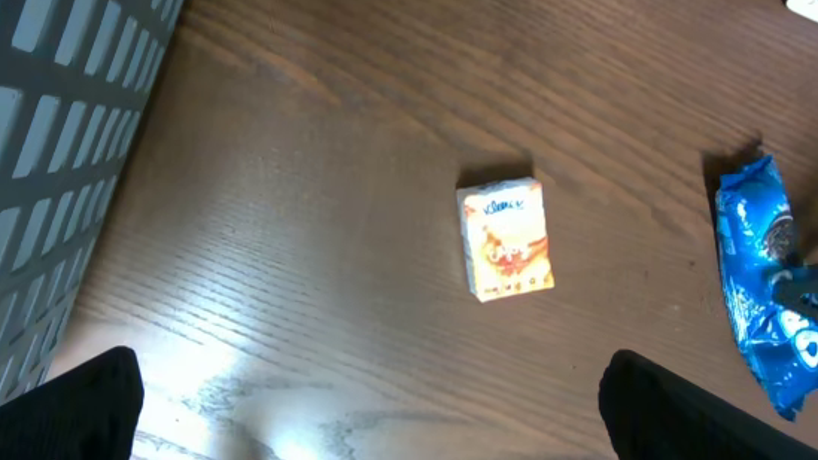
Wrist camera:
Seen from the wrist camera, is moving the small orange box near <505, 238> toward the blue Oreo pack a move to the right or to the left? right
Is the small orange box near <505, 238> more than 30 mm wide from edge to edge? yes
